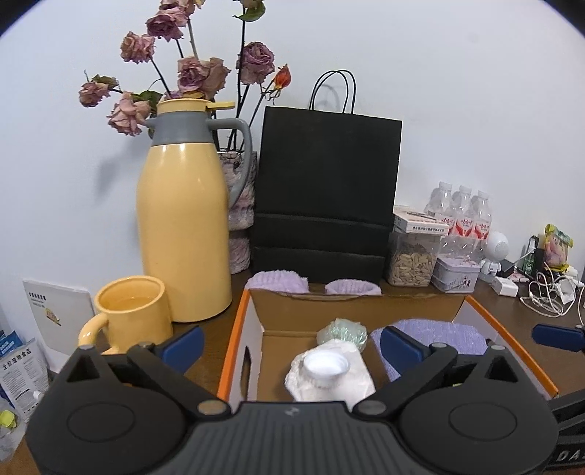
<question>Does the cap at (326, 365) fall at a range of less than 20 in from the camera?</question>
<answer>Yep</answer>
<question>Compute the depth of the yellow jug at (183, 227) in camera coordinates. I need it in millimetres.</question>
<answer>Looks like 327 mm.</answer>
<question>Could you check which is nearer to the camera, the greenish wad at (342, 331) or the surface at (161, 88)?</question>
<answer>The greenish wad at (342, 331), by the look of it.</answer>
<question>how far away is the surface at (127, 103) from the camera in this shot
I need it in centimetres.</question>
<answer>29.9 cm or so.</answer>
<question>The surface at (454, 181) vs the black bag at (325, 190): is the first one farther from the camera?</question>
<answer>Yep</answer>
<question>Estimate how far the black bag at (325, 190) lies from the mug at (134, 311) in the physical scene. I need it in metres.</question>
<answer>Looks like 0.368 m.</answer>
